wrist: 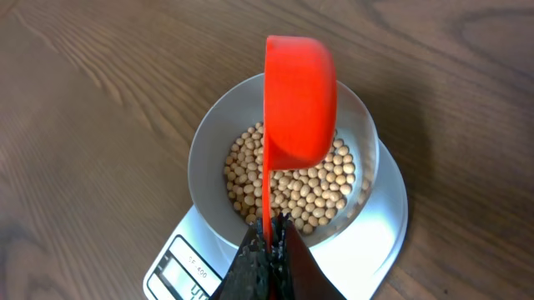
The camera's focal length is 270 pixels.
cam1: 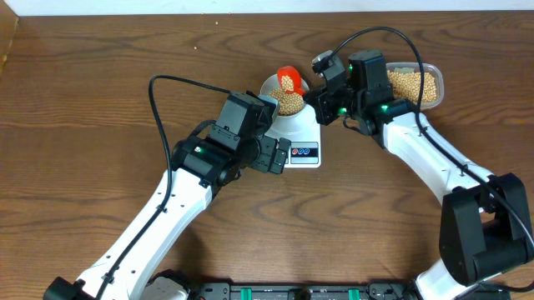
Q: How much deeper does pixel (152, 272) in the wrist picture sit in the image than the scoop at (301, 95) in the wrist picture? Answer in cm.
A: about 13.9 centimetres
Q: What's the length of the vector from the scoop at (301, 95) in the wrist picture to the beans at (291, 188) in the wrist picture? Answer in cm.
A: about 10.5 centimetres
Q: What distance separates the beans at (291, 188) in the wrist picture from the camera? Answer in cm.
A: about 19.1 centimetres
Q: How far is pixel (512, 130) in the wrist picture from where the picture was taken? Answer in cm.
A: about 20.1 centimetres
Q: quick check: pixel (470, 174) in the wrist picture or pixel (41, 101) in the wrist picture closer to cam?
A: pixel (470, 174) in the wrist picture
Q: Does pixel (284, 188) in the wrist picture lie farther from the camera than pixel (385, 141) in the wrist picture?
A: no
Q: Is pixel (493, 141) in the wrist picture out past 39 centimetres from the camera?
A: no
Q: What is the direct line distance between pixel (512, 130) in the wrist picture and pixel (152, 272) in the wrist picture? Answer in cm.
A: about 31.2 centimetres
